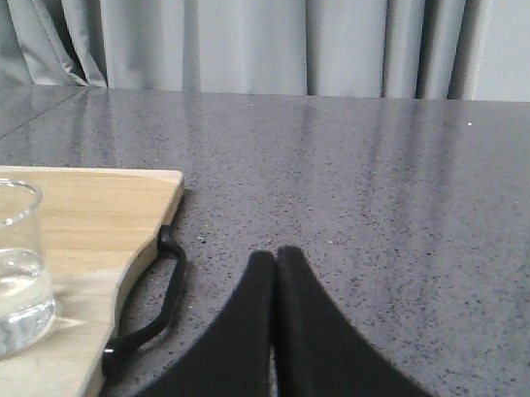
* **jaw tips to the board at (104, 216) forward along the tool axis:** 17.6 cm
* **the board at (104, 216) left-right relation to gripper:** Left
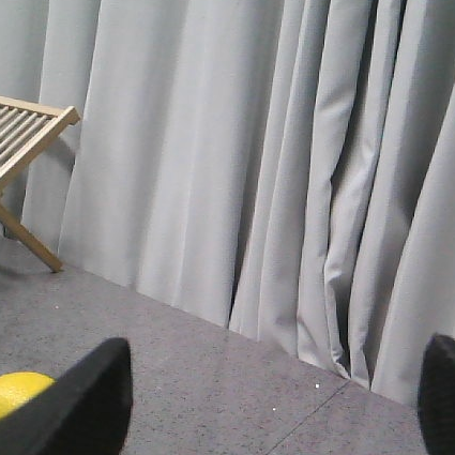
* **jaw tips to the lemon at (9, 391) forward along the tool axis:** 24.1 cm
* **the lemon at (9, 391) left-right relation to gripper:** Left
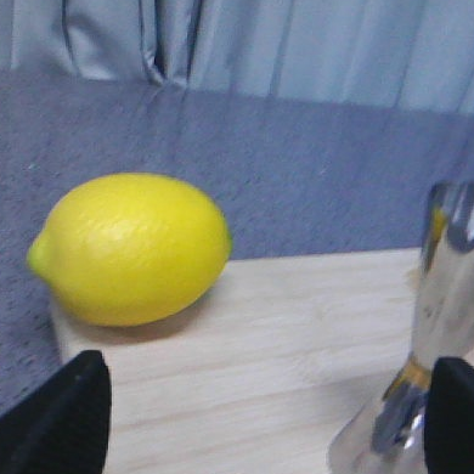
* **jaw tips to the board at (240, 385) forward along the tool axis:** 12.4 cm
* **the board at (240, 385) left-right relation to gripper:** Left
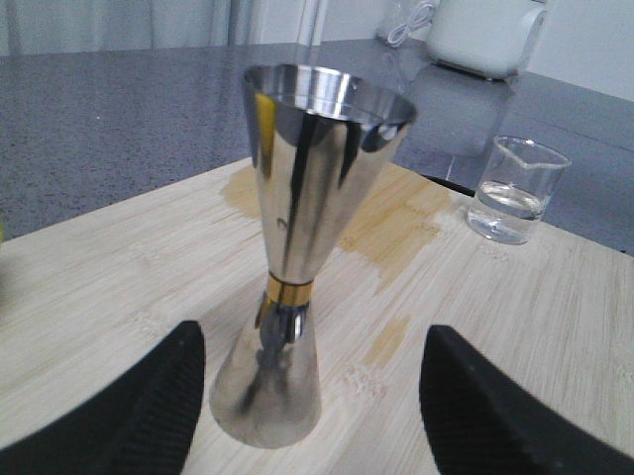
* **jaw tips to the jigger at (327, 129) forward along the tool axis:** 1.5 cm
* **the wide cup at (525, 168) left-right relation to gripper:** Right
